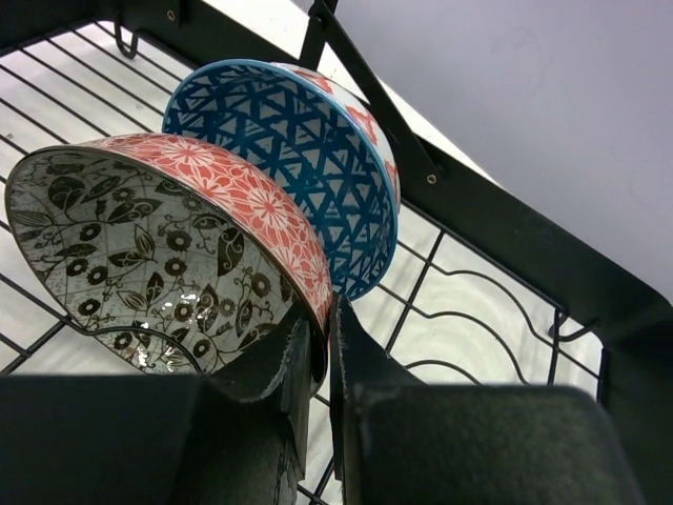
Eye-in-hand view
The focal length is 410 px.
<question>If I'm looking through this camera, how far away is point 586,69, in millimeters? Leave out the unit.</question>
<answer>301</answer>
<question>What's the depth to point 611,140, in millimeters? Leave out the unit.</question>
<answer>311</answer>
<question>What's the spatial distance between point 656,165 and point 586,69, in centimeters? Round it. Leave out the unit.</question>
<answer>9</answer>
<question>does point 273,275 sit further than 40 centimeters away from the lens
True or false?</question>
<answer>false</answer>
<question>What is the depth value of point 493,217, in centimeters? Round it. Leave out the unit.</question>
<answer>25</answer>
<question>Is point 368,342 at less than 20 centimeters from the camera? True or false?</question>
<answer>true</answer>
